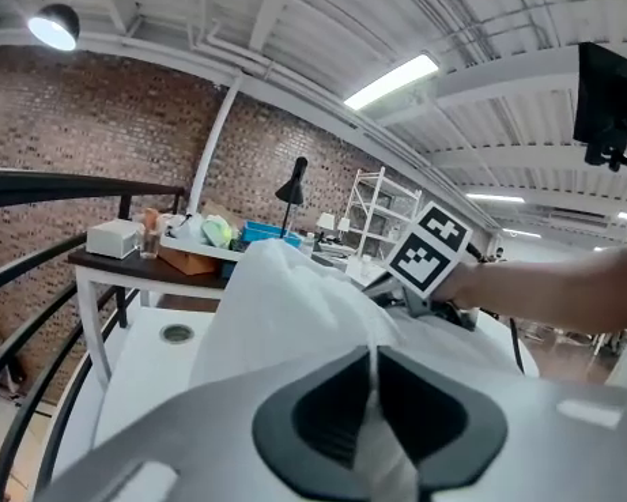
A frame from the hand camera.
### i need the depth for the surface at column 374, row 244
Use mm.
3737mm

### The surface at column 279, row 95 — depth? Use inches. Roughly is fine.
99in

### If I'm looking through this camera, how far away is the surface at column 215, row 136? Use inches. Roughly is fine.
90in

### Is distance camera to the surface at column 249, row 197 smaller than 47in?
No

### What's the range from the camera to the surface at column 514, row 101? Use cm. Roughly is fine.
128cm

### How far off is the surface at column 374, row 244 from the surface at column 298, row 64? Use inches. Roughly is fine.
124in

